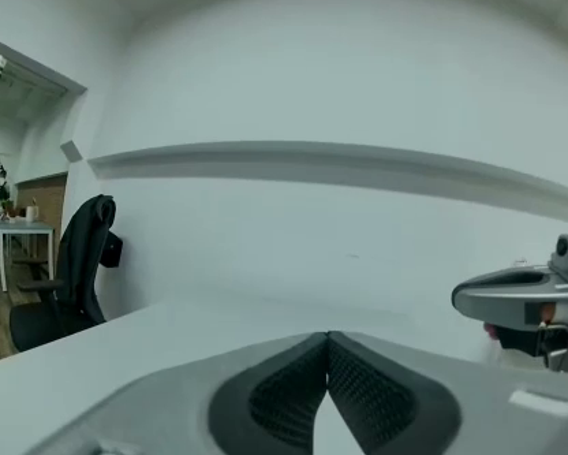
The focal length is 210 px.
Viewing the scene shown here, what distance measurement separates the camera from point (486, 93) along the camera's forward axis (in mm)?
619

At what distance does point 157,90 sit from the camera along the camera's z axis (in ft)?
4.268

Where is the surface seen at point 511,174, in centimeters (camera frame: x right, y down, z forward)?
(106.7, -28.0, 60.8)

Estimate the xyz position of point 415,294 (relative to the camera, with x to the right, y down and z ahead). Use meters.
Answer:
(0.641, 0.335, 0.850)

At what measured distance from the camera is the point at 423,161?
2.687ft

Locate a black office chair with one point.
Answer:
(75,265)

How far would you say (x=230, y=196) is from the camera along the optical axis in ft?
4.002

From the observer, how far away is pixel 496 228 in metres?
0.710

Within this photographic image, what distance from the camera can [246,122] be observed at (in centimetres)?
102.5

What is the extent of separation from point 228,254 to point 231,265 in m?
0.065

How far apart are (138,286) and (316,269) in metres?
1.429

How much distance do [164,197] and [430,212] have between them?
65.66 inches

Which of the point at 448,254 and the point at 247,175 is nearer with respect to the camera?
the point at 448,254

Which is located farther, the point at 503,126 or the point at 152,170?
the point at 152,170

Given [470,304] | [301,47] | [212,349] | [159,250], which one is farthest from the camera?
[159,250]

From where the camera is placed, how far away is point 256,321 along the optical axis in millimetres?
709

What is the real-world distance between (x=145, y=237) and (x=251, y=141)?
1109 mm

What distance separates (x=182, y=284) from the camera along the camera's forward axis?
1335mm
